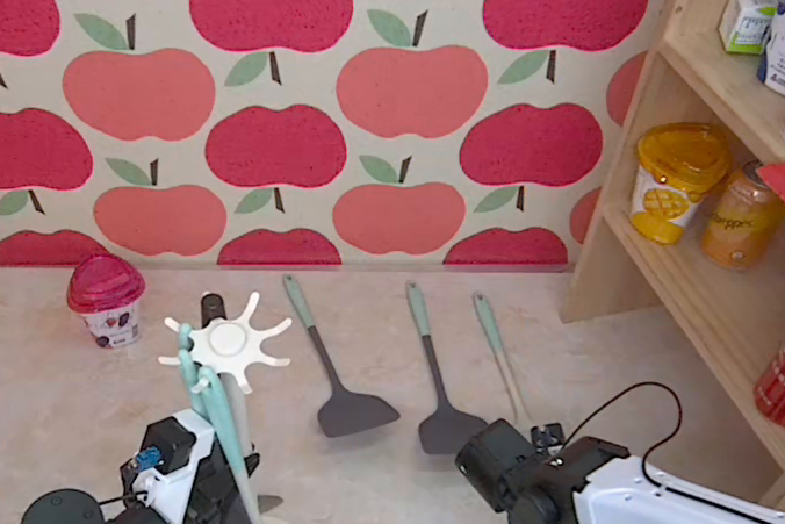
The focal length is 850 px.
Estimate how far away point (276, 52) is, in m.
1.024
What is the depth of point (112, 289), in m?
1.079
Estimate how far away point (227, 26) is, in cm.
99.6
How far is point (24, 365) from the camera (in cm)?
113.5
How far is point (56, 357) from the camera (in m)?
1.145
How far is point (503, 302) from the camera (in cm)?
119.1
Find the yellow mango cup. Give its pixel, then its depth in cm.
(679, 162), 90.9 cm
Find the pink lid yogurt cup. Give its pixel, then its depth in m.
(103, 291), 1.072 m
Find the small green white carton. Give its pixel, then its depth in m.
(750, 11), 0.795 m
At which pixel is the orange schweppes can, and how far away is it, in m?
(741, 222), 0.884 m
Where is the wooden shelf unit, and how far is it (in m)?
(684, 237), 0.963 m
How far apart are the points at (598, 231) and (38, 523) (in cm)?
75.0
